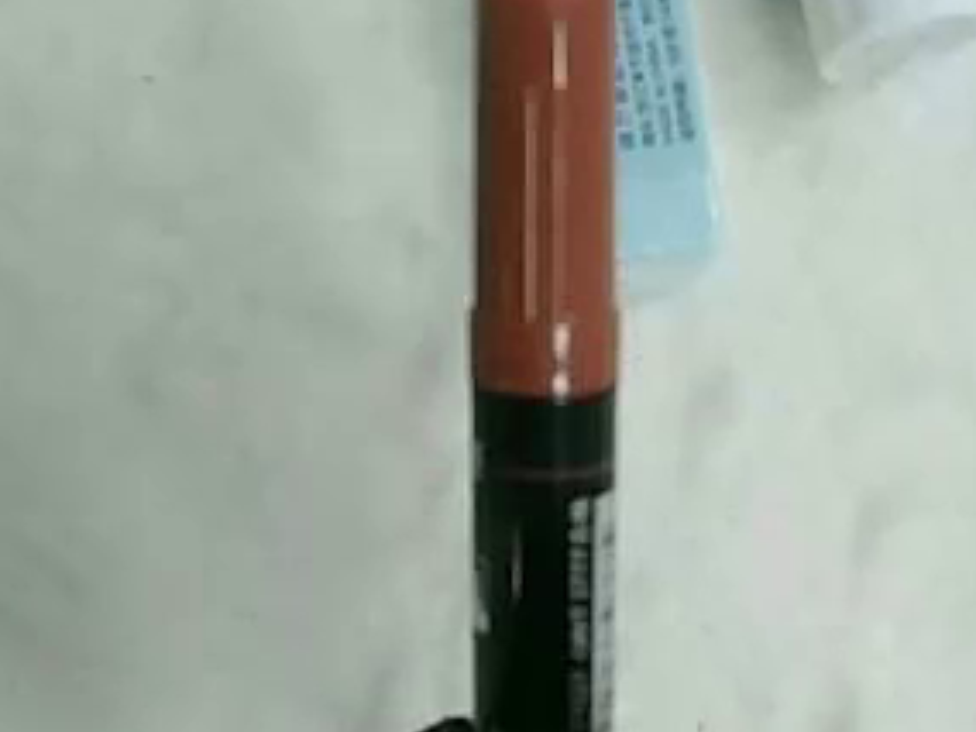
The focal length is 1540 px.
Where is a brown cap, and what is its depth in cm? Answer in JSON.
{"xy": [544, 304], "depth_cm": 12.2}
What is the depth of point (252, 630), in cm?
18.3
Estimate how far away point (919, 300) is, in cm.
19.9
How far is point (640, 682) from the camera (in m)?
0.189
